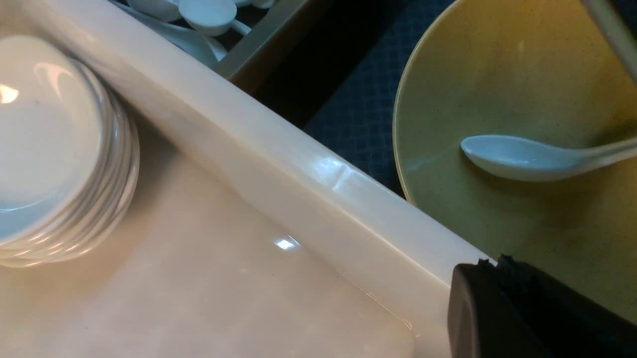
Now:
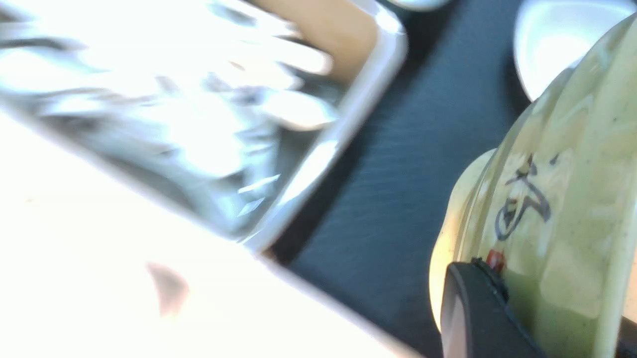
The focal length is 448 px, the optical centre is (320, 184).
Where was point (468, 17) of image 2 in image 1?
out of view
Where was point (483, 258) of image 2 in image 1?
moved
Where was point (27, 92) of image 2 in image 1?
out of view
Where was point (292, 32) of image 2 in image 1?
out of view
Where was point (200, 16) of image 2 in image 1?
out of view
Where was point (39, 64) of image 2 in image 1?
out of view
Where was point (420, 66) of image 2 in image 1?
out of view
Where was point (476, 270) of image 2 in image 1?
on the gripper
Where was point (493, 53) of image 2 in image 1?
out of view
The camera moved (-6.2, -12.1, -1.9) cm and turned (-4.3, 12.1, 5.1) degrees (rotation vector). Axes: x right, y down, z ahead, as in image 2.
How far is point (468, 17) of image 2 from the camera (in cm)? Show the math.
Same point in image 1: out of view, so can't triangulate
Depth ≈ 40.1 cm
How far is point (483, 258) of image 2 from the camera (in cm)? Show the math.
Same point in image 1: it moved, so can't triangulate
Depth ≈ 11.9 cm
